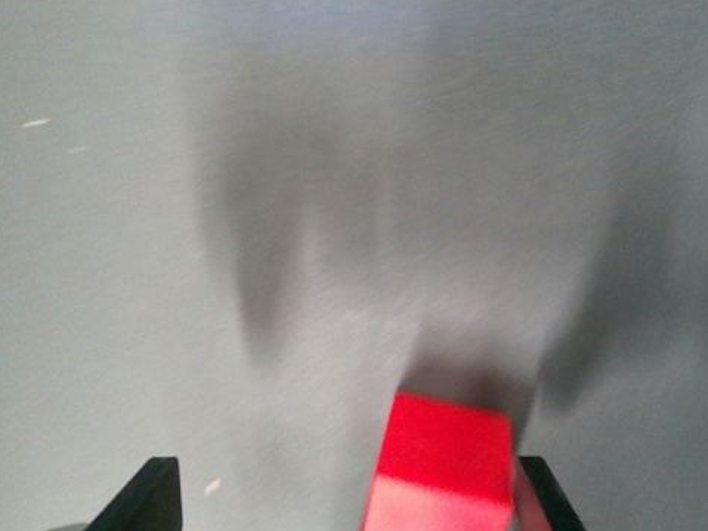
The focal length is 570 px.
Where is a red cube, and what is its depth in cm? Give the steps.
Position in the image: (441, 496)
Edges: (374, 479), (510, 514)
Apparent size = √((510 − 374)² + (514 − 479)²) = 140 px
Physical size ≈ 3.3 cm
Depth = focal length × physical size / apparent size = 570 × 3.3 / 140 = 13.4 cm
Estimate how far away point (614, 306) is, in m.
0.151
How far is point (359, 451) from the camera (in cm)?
18.1
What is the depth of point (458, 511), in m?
0.137
